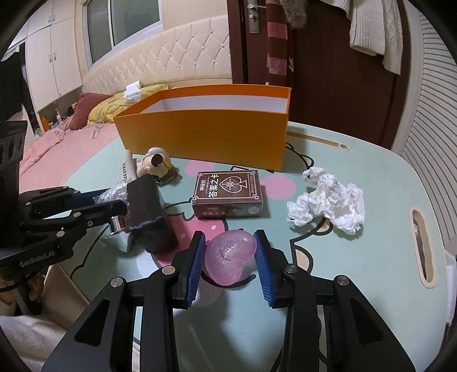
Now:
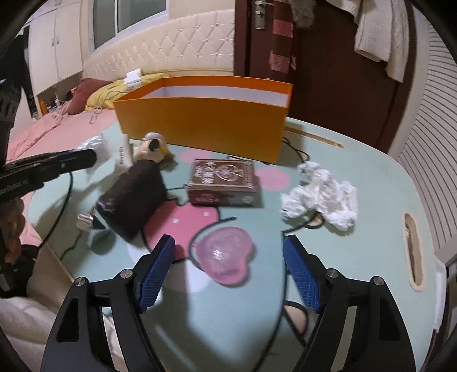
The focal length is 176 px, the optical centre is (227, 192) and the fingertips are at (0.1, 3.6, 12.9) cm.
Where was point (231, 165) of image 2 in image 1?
[235, 177]
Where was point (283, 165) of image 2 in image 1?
[287, 171]
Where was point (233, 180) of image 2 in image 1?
[238, 192]
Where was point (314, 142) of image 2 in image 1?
[317, 145]
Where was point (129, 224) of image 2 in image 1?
[139, 237]
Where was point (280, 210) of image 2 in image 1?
[287, 219]
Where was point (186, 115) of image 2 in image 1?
[187, 128]
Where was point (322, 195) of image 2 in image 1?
[329, 200]
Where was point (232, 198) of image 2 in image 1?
[238, 210]
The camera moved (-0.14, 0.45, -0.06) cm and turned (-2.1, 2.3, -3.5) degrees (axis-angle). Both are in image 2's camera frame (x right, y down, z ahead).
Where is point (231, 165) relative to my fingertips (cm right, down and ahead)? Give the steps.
In image 1: (235, 177)
Lens distortion: small
Without the rotation = (235, 177) rotated by (2.1, -2.3, 3.5) degrees = (229, 171)
Parallax in y = 171 - 165 = 6 px, too small to triangulate
Estimated depth ~ 15.3 cm
Right of the camera = (x - centre x) * depth / focal length = (231 - 227) * 15.3 / 176 = 0.3 cm
Down from the camera = (y - centre y) * depth / focal length = (165 - 192) * 15.3 / 176 = -2.3 cm
Offset = (right, down, depth) - fingertips = (0.3, -2.3, 15.3) - (0.1, 3.6, 12.9) = (0.2, -5.9, 2.4) cm
Is that point where the fingertips would close? no
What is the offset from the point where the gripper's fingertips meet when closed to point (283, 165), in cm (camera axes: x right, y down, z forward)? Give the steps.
In image 1: (287, 171)
Lens distortion: small
Without the rotation = (287, 171) rotated by (2.1, -2.3, 3.5) degrees = (281, 168)
Parallax in y = 168 - 165 = 3 px, too small to triangulate
Estimated depth ~ 18.6 cm
Right of the camera ~ 6.1 cm
Down from the camera ~ -3.0 cm
Offset = (right, down, depth) - fingertips = (6.1, -3.0, 18.6) - (0.1, 3.6, 12.9) = (6.0, -6.6, 5.7) cm
Is that point where the fingertips would close? no
